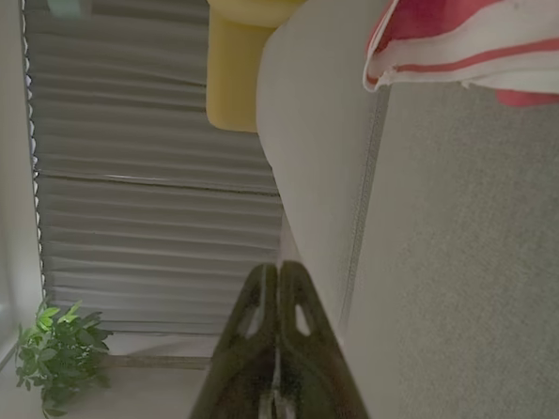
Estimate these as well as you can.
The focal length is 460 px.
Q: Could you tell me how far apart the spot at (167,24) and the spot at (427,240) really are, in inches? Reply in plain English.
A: The real-world distance between the spot at (167,24) and the spot at (427,240) is approximately 140.7 in.
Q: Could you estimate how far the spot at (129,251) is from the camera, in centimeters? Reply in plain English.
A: From the viewpoint of this photo, the spot at (129,251) is 394.6 cm away.
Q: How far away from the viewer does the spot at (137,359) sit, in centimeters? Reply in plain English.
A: The camera is separated from the spot at (137,359) by 355.4 cm.
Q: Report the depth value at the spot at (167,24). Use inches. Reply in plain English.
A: The camera sees the spot at (167,24) at a depth of 135.9 in.
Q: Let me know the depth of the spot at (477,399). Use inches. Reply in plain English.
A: The estimated depth of the spot at (477,399) from the camera is 8.1 in.
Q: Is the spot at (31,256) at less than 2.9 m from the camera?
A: no
